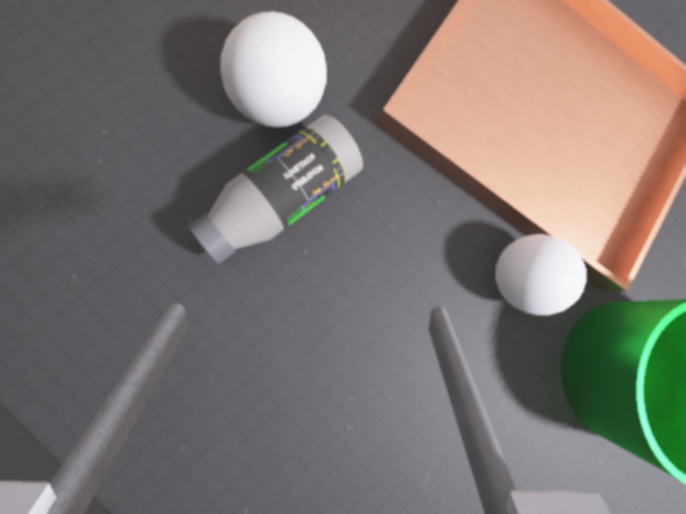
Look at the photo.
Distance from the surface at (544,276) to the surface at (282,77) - 0.20 metres
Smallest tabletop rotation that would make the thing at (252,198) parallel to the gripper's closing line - 39 deg
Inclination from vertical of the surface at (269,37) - 82 deg
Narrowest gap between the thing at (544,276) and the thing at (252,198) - 0.12 metres
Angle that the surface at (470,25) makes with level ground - 0 deg
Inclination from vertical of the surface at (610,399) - 5 deg
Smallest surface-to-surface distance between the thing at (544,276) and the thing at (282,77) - 0.17 metres
